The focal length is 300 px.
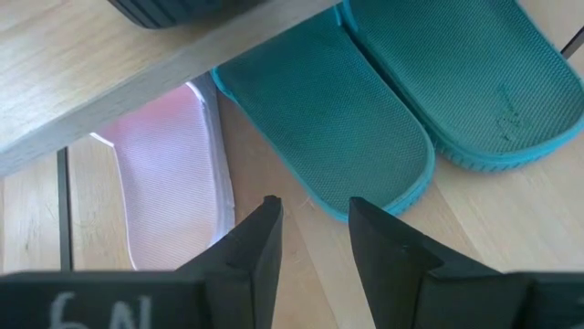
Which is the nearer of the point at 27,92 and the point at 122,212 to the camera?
the point at 27,92

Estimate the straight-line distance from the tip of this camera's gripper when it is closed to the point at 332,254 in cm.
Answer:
10.2

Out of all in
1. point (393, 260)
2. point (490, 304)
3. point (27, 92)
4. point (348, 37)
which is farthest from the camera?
point (348, 37)

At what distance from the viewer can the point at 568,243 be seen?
6.46 inches

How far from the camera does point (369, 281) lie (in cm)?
8.7

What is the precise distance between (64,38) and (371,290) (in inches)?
5.23

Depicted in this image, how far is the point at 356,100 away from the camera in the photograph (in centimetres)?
19.8

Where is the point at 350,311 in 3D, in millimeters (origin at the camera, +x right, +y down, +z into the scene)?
(37, 93, 187)

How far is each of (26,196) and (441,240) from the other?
39.9 cm

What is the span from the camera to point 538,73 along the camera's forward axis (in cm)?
17.0

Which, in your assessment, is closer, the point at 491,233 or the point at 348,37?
the point at 491,233

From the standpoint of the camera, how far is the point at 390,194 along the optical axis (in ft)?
0.571

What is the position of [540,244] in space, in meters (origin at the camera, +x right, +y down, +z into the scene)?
(0.142, 0.046, 0.168)

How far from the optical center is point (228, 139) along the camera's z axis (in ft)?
0.841

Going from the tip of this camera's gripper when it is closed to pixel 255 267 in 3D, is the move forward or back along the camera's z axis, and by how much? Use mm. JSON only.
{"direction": "back", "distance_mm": 50}

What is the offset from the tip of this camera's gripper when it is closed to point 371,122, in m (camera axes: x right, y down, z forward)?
(0.040, -0.045, 0.081)

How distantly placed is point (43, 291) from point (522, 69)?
0.228 metres

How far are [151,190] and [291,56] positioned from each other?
5.89 inches

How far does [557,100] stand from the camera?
16.3 centimetres

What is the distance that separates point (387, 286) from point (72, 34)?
0.430 feet

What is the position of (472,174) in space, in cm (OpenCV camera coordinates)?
(11.5, 0.6, 18.9)

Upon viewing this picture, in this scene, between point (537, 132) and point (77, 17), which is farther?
point (537, 132)

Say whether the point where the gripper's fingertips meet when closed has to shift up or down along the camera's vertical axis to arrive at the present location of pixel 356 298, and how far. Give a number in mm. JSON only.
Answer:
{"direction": "down", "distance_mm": 67}

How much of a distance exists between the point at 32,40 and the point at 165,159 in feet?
0.434

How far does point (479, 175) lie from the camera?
0.188 metres

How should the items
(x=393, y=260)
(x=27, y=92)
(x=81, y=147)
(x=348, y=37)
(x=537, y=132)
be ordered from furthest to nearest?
(x=81, y=147)
(x=348, y=37)
(x=537, y=132)
(x=27, y=92)
(x=393, y=260)

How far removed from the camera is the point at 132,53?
9.0 cm
